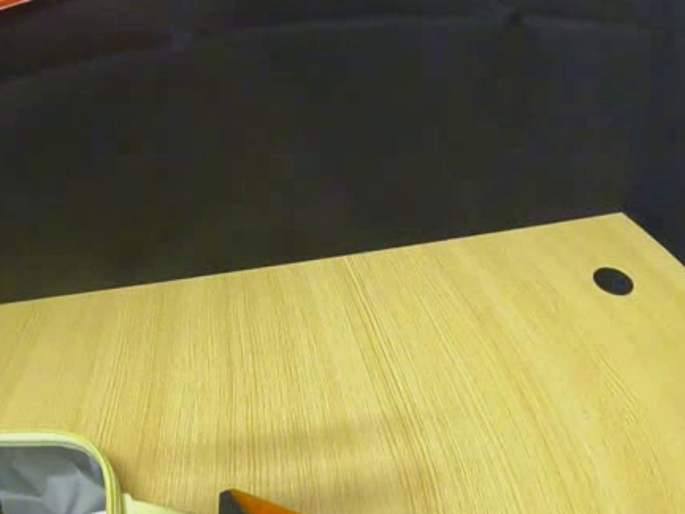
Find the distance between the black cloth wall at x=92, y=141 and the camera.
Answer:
roughly 391mm
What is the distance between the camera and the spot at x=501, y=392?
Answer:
roughly 420mm
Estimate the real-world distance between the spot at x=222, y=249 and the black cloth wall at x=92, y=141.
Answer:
roughly 190mm
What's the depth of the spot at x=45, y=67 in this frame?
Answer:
roughly 330mm
